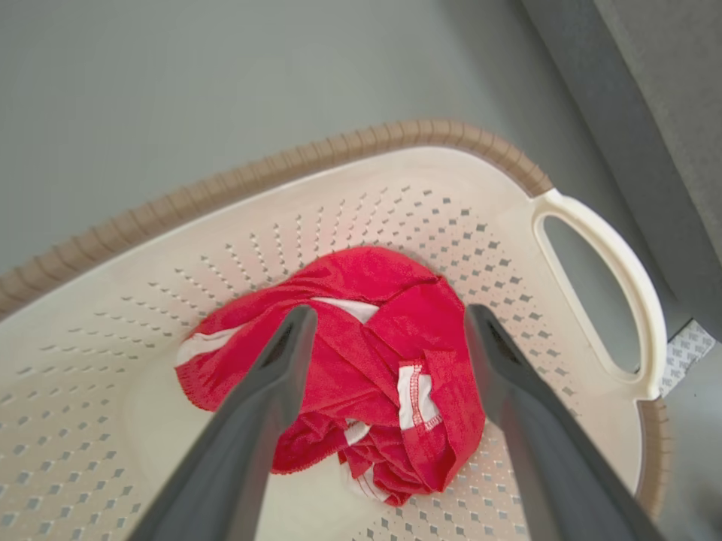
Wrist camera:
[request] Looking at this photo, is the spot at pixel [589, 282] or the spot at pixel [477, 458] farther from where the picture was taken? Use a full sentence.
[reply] From the camera's viewpoint, the farther of the spot at pixel [589, 282] and the spot at pixel [477, 458] is the spot at pixel [589, 282].
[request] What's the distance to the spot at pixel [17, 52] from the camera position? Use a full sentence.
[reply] From where the picture was taken, the spot at pixel [17, 52] is about 25.6 cm away.
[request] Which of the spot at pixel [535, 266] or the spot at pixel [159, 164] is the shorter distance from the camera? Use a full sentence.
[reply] Of the spot at pixel [535, 266] and the spot at pixel [159, 164], the one in front from the camera's view is the spot at pixel [535, 266].
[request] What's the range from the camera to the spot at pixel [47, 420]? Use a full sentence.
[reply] The spot at pixel [47, 420] has a depth from the camera of 16.6 cm.
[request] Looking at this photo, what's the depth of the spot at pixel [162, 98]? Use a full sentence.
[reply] In camera coordinates, the spot at pixel [162, 98] has a depth of 27.4 cm.
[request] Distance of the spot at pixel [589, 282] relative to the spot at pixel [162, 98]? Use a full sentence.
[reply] distance from the spot at pixel [162, 98] to the spot at pixel [589, 282] is roughly 39.1 cm
